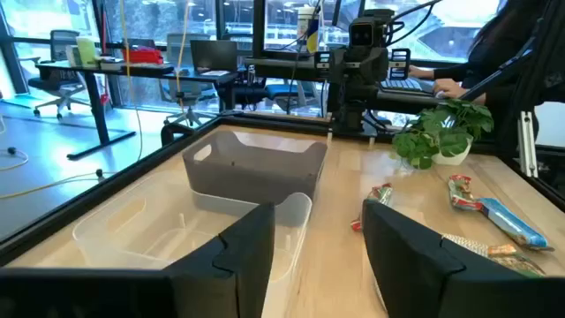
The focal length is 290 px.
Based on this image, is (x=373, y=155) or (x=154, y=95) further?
(x=154, y=95)

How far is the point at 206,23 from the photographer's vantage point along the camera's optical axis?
11.018ft

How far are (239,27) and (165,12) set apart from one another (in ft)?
2.805

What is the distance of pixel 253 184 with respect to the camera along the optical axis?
38.0 centimetres

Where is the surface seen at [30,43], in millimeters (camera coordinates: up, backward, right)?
(1455, -3481, -3130)

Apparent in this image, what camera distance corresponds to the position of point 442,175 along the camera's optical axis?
0.577 meters

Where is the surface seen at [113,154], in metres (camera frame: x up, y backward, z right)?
(0.074, -2.629, -1.590)

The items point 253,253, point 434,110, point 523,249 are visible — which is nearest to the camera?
point 253,253

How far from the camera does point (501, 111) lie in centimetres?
67.5

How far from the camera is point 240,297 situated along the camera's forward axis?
0.063 meters

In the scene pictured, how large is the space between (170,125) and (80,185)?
1922 millimetres

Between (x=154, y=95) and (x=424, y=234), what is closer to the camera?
(x=424, y=234)

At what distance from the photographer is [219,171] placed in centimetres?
38.3

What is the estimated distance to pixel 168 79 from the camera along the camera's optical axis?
6.589 feet

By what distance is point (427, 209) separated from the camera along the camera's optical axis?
0.455m

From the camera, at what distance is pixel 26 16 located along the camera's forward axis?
3.389 metres

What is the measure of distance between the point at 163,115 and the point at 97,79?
847 millimetres

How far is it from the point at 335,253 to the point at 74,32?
12.774 feet

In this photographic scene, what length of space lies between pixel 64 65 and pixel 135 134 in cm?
104.7

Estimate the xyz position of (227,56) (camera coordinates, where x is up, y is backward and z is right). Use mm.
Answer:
(852, -2311, -468)

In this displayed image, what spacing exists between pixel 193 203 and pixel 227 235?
37.3 cm

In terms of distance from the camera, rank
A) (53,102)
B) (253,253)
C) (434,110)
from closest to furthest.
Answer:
(253,253), (434,110), (53,102)
